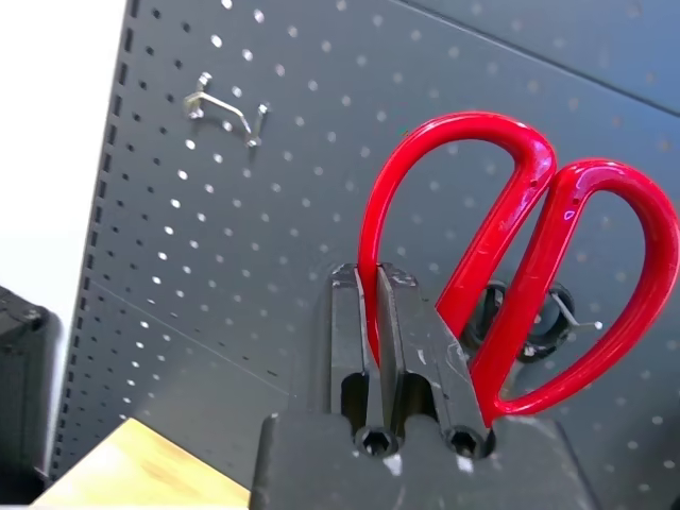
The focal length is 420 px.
Please tell me the depth of the bare metal hook near column 221, row 104 as seen from the camera. (in centimetres) Just the number.
29.2
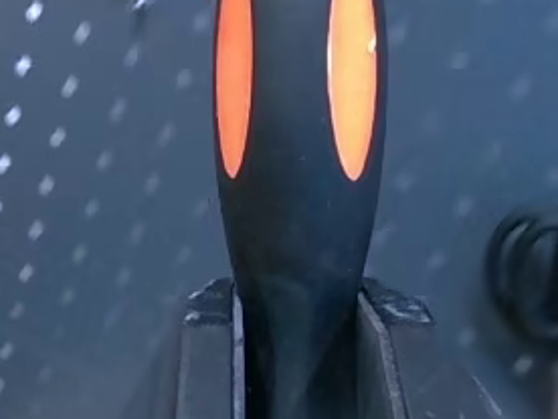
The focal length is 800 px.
Please tell me the depth of the spot at column 19, row 108 as seen from the camera. (in centimetres) Just the number.
35.1
